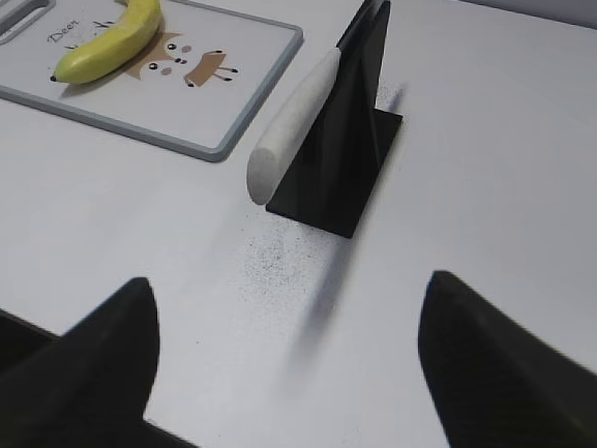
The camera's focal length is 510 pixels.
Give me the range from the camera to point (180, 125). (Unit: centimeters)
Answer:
About 48 cm from the camera.
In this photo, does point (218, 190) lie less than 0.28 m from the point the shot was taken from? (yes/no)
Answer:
No.
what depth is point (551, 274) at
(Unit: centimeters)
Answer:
Its depth is about 39 cm.
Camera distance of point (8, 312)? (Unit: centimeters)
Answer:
About 37 cm.
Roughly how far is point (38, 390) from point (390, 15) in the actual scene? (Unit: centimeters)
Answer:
I get 61 cm.
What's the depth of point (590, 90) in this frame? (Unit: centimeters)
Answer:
Looks like 51 cm.
